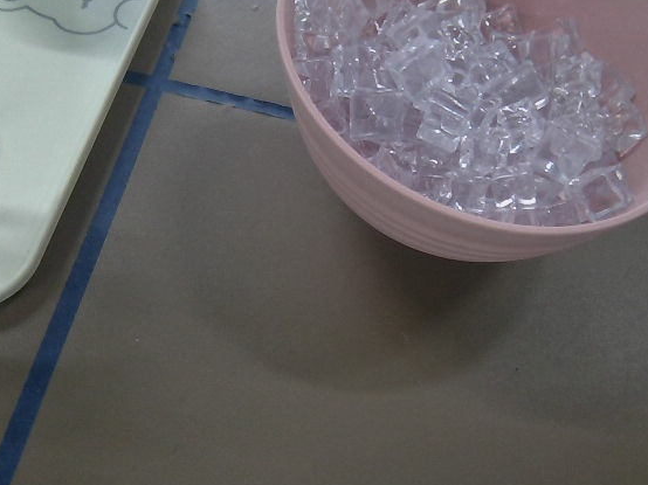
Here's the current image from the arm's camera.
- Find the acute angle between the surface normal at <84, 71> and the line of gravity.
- ~0 degrees
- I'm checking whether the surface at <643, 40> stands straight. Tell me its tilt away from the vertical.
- ~13 degrees
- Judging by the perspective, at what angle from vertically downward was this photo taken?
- ~28 degrees
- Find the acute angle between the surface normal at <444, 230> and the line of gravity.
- ~79 degrees
